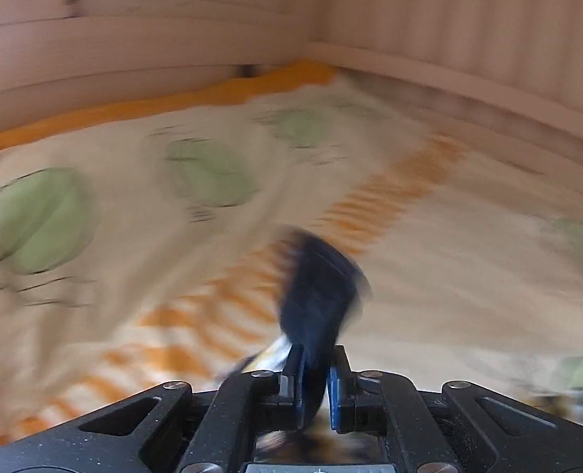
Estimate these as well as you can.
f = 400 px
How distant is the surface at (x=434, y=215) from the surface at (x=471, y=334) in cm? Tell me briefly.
roughly 27.8 centimetres

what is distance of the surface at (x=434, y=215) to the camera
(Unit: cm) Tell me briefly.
Its depth is about 60.3 centimetres.

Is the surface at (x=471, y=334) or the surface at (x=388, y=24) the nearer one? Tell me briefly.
The surface at (x=471, y=334) is the nearer one.

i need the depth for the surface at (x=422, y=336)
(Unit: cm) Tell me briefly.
35.4 centimetres from the camera.

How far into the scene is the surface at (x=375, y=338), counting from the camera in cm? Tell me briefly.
Maybe 34.6 centimetres.

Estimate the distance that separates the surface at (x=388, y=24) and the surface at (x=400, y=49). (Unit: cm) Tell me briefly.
About 9.1 centimetres apart.

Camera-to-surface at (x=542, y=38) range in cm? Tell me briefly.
I'd say 84.2 centimetres.

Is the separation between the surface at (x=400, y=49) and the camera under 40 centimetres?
no

